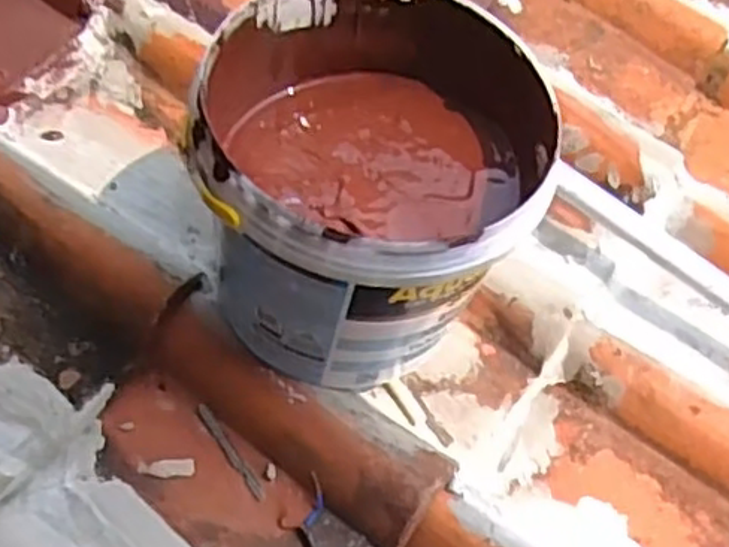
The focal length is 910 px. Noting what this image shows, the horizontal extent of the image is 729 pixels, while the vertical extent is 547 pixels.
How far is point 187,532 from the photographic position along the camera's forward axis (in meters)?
0.594

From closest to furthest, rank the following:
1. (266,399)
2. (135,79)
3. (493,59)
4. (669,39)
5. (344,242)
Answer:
(344,242), (493,59), (266,399), (135,79), (669,39)

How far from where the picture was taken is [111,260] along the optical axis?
0.633 metres

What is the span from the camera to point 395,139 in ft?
1.920

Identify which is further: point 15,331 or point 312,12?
point 15,331

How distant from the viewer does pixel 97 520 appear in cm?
58.0

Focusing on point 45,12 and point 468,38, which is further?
point 45,12

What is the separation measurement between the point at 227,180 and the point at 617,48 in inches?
20.95

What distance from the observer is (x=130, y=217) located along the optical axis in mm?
680

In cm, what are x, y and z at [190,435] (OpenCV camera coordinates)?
(-11.9, 11.0, 62.6)

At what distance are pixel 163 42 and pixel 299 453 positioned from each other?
14.15 inches

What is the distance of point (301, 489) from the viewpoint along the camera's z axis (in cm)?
60.6

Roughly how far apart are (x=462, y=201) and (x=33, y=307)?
31.0 cm

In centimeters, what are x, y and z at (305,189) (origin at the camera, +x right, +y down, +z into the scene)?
(-3.6, -5.1, 55.5)

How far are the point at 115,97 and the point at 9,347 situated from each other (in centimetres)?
23.4

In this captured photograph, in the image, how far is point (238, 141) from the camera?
1.867 ft

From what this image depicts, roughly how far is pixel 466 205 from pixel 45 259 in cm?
30.3

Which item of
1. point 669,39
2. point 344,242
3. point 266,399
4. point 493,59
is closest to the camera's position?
point 344,242

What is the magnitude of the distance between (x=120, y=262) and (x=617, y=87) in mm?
493

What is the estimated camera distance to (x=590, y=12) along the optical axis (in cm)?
88.5

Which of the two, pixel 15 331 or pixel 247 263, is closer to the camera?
pixel 247 263

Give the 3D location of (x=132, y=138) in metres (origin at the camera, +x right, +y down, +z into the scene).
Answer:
(-0.185, -0.108, 0.734)

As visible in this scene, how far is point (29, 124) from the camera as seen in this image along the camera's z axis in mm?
725
